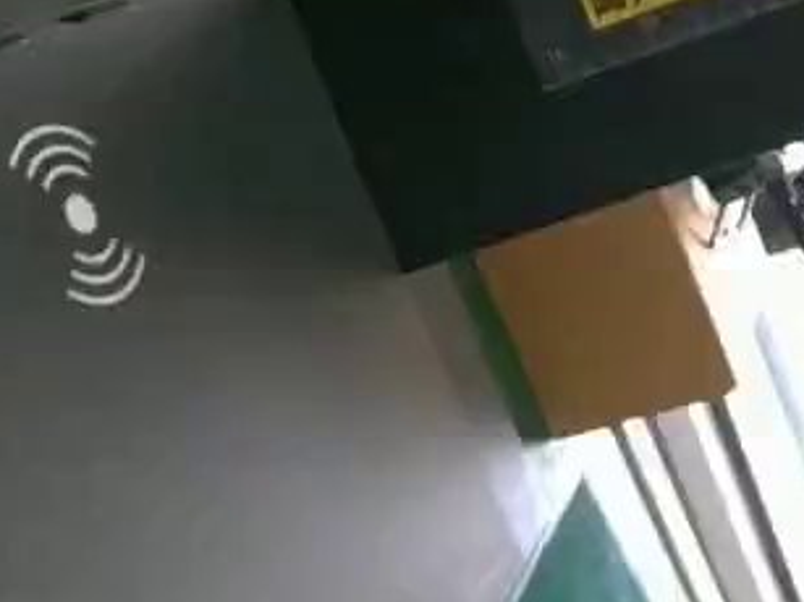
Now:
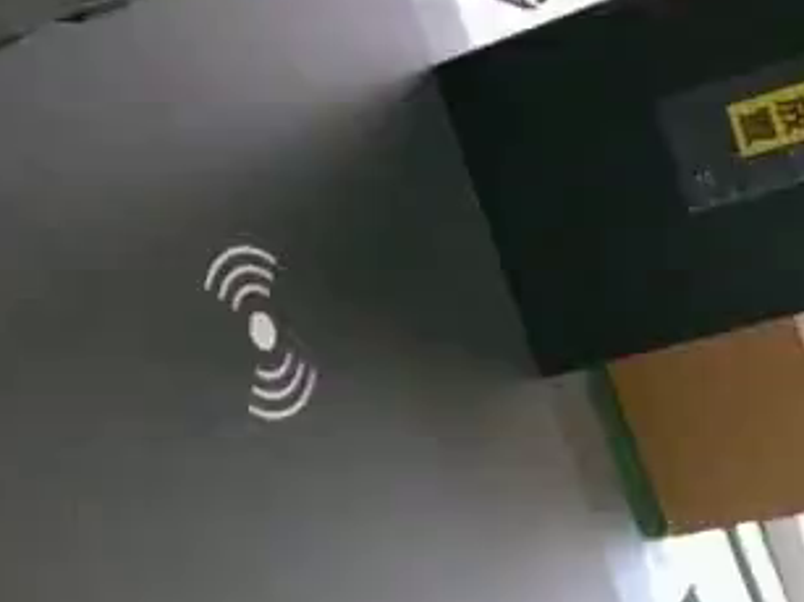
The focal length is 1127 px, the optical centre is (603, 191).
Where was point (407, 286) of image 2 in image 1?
[250, 177]
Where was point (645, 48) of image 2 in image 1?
out of view
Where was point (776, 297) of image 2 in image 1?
[637, 177]
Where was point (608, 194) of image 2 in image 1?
[460, 78]
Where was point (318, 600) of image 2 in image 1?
[158, 489]
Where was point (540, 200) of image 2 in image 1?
[391, 89]
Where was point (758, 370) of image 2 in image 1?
[631, 261]
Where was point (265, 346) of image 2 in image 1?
[84, 230]
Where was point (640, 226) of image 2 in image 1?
[494, 109]
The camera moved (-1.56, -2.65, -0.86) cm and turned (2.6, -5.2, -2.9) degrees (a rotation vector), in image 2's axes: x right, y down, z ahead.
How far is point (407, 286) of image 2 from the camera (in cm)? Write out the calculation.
In image 1: (250, 177)
Lens distortion: small
Without the rotation = (250, 177) rotated by (-2.6, 5.2, 2.9) degrees = (359, 213)
Shift in y = 213 - 286 = -73 px
Pixels from centre = 213 - 191 = 22 px
Depth = (focal length * move down - pixels from centre * move ahead) / shift = (1127 * (-2.65) - 22 * (-0.86)) / (-73) = (-2986.55 - (-18.92)) / (-73) = -2967.63 / (-73) = 40.7 cm
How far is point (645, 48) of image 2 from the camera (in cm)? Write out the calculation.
In image 1: out of view, so can't triangulate
Estimated depth ~ 43.3 cm
